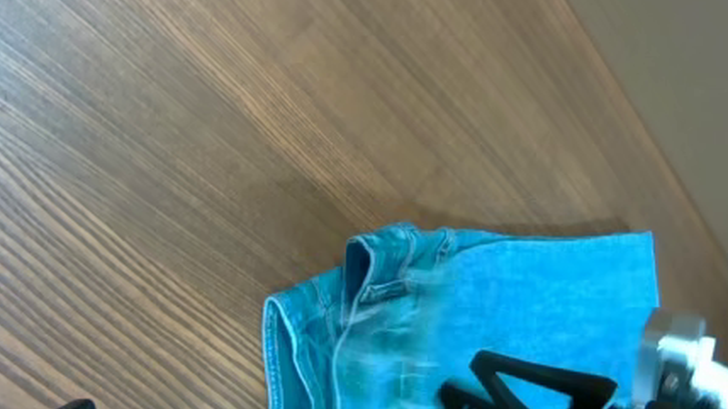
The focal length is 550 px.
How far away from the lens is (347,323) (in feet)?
1.346

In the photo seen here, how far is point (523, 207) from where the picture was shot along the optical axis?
55.1cm

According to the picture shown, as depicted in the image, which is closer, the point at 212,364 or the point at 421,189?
the point at 212,364

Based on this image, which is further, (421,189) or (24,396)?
(421,189)

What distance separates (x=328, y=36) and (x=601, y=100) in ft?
1.185

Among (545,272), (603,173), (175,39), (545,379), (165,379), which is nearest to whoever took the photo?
(545,379)

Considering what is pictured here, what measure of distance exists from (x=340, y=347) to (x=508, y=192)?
0.785 ft

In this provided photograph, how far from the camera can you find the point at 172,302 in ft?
1.182

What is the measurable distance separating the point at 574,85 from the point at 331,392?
1.409ft

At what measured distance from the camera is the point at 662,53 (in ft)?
1.972

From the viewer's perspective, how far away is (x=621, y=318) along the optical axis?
586 millimetres

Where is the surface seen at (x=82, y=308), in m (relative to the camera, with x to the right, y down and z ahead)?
(-0.171, 0.063, 0.332)

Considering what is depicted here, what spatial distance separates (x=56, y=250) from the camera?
0.328m

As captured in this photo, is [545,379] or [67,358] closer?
[545,379]

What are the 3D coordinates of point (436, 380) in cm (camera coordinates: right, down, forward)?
(6.1, 14.6, 44.8)

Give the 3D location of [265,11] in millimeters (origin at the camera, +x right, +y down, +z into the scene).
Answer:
(-73, -143, 416)

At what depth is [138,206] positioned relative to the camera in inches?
13.99

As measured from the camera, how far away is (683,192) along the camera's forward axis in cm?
72.4

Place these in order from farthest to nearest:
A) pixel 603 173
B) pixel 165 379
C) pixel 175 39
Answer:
pixel 603 173, pixel 175 39, pixel 165 379

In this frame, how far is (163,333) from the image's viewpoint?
0.356 metres

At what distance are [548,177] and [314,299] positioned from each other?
30.3 centimetres

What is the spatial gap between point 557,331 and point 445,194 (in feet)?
0.613

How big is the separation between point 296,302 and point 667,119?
0.522 m
